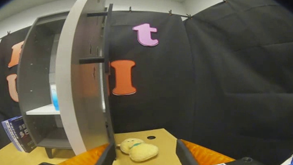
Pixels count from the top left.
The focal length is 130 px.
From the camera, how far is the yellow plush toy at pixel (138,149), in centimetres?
52.0
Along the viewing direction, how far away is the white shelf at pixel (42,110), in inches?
18.8
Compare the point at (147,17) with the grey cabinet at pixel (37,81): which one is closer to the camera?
grey cabinet at pixel (37,81)
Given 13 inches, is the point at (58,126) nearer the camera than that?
no
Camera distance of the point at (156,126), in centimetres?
104.2
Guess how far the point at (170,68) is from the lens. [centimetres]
107.9
